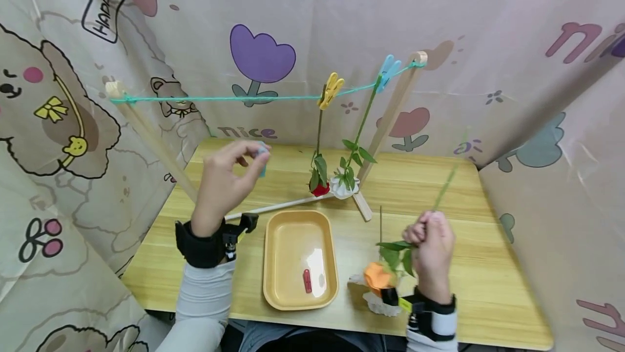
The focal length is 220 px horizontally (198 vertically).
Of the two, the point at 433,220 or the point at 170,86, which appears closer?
the point at 433,220

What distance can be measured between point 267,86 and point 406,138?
18.70 inches

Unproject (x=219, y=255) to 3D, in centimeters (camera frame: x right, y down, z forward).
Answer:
(-12.2, 11.8, 30.3)

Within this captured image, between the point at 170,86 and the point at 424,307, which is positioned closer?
the point at 424,307

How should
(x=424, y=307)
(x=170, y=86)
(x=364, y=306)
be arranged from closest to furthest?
(x=424, y=307)
(x=364, y=306)
(x=170, y=86)

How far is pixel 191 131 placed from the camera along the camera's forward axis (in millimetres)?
751

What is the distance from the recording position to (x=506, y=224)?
0.632 meters

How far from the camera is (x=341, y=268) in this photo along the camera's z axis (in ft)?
1.853

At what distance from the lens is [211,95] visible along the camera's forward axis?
0.607m

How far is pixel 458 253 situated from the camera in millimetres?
592

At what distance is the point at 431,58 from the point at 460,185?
0.475 meters

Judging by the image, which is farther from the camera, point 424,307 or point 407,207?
point 407,207

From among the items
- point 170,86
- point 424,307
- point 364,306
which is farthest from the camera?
point 170,86

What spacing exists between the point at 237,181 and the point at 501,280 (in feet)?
2.243

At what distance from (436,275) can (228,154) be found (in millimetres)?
347

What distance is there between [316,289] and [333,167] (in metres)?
0.490

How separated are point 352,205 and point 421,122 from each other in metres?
0.345

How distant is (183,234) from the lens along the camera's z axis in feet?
0.947

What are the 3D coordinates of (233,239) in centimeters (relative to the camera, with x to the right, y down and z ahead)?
(-10.3, 9.5, 30.5)

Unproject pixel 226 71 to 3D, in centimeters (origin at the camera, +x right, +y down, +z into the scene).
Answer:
(-20.0, -28.0, 54.0)

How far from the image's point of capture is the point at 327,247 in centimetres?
57.6

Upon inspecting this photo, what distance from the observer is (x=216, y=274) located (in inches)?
12.44

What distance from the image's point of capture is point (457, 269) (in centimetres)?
56.0
